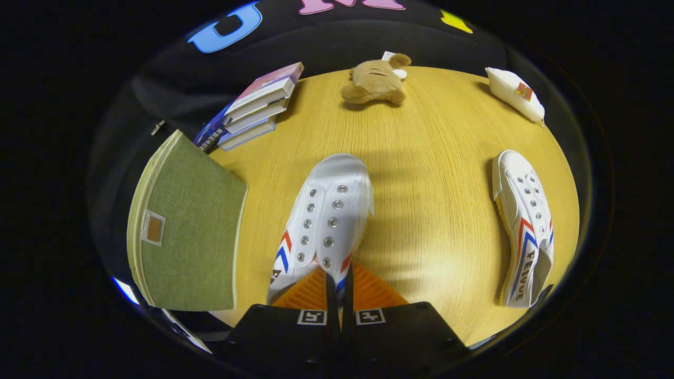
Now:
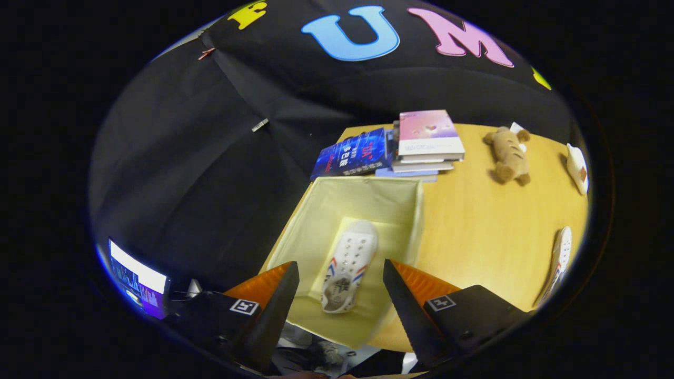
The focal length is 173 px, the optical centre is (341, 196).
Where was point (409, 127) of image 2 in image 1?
[252, 87]
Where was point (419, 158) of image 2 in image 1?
[245, 111]
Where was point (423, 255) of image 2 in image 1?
[243, 219]
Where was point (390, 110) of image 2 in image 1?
hidden
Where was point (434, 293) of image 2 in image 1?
on the gripper
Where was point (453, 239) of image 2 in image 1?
[276, 189]
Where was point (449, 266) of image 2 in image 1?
[271, 225]
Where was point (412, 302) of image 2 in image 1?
on the gripper
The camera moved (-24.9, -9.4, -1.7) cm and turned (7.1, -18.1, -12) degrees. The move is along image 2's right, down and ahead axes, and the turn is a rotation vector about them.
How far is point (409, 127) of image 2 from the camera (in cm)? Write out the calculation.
Same point in image 1: (252, 87)
Lens distortion: too large to triangulate
Estimated depth ≈ 43.3 cm
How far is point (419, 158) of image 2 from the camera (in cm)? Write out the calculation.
Same point in image 1: (245, 111)
Lens distortion: too large to triangulate
Estimated depth ≈ 37.2 cm
